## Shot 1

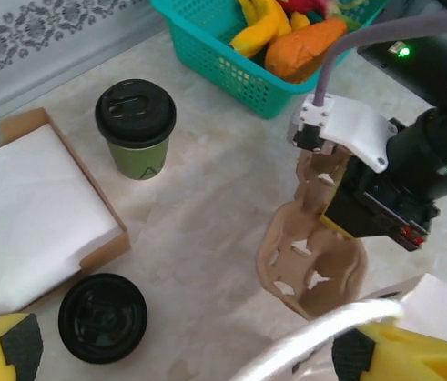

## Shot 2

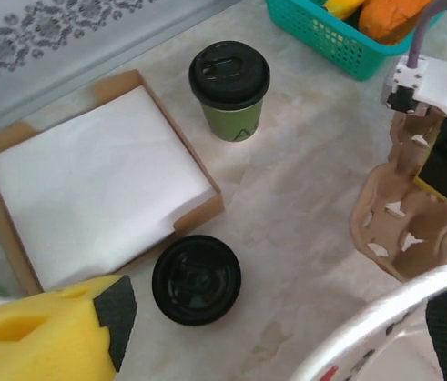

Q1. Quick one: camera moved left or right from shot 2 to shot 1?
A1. Right.

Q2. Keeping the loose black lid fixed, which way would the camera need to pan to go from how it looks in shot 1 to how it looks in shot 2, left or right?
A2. Left.

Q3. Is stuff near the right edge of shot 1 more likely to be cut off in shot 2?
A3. Yes.

